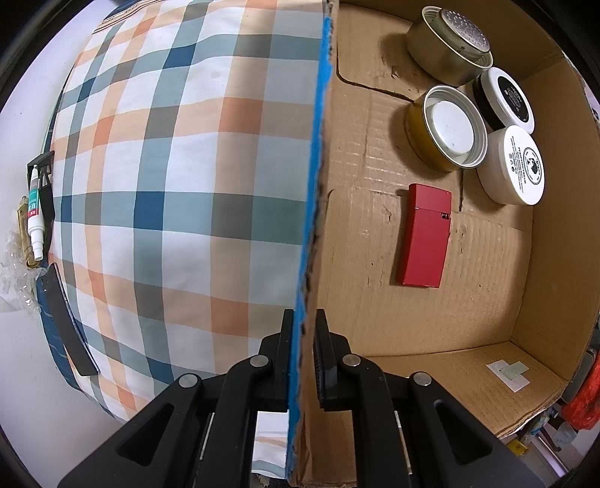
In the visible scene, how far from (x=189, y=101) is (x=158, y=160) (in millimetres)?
53

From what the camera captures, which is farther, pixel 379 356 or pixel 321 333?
pixel 379 356

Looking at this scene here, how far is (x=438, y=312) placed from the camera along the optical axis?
16.0 centimetres

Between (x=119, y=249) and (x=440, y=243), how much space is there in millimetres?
255

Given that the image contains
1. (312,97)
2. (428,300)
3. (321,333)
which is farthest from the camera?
(428,300)

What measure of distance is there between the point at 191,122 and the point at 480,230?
0.247 metres

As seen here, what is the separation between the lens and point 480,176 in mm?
145

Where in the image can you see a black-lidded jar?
(506, 100)

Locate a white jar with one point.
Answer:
(514, 165)

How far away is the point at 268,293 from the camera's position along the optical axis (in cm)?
15.9

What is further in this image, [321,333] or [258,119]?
[258,119]

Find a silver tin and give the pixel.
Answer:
[447,48]

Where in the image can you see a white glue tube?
(36, 218)

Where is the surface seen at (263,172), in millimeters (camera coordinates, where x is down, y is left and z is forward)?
(-55, 26, 146)

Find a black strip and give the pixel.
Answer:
(68,330)

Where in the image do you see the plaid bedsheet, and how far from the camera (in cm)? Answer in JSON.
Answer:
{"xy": [169, 188], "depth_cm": 14.7}

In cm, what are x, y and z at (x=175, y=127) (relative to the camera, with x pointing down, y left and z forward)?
(-9.9, 9.8, 13.9)

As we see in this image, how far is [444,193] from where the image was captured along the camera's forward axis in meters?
0.136

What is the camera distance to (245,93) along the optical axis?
136mm

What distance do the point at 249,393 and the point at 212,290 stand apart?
11.1 centimetres

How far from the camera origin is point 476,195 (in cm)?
15.1

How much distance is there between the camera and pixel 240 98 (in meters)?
0.137

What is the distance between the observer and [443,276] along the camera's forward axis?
0.509 feet
